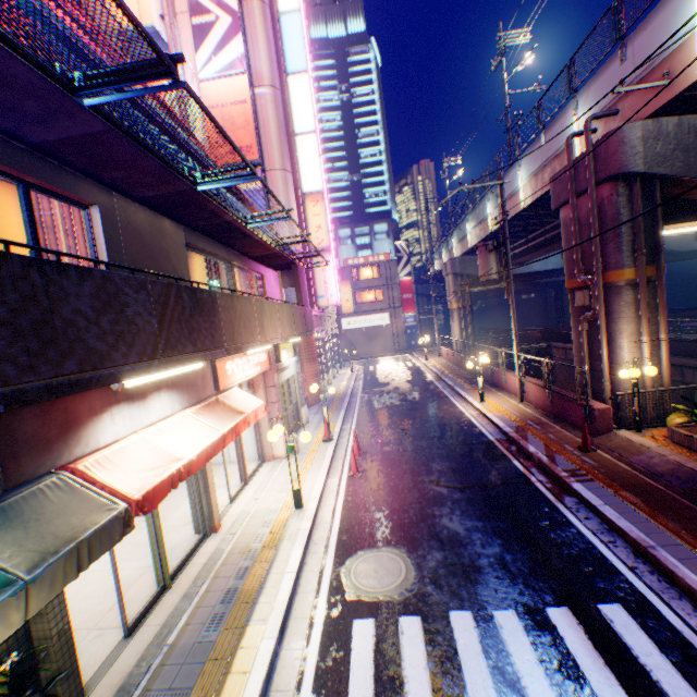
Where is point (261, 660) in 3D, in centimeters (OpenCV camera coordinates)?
(-121, 436, 487)

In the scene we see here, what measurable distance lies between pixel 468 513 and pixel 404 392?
13.7m

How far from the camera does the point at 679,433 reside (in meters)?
9.14

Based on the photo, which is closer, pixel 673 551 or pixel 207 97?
pixel 673 551

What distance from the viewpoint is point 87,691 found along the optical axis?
4.73m

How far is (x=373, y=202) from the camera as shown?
233ft

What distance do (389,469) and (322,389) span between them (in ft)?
44.3

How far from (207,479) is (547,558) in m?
7.17

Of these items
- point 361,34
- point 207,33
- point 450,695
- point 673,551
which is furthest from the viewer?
point 361,34

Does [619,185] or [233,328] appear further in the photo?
[619,185]

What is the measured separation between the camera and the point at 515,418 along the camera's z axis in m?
13.6

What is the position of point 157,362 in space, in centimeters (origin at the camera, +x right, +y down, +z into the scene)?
(-246, 18, 449)

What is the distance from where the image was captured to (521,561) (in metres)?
6.39

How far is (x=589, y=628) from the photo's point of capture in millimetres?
4945

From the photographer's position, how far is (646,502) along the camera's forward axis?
7.32 meters

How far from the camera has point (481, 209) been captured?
24.4 m

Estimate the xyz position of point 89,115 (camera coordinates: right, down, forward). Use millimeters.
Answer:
(-3021, -2716, 4070)

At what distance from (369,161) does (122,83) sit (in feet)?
248

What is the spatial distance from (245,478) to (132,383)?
22.9ft

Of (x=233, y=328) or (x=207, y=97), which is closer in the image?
(x=233, y=328)

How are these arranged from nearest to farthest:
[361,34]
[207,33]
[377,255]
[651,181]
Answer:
1. [651,181]
2. [207,33]
3. [377,255]
4. [361,34]

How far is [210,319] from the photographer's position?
606cm

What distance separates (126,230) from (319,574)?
730 centimetres
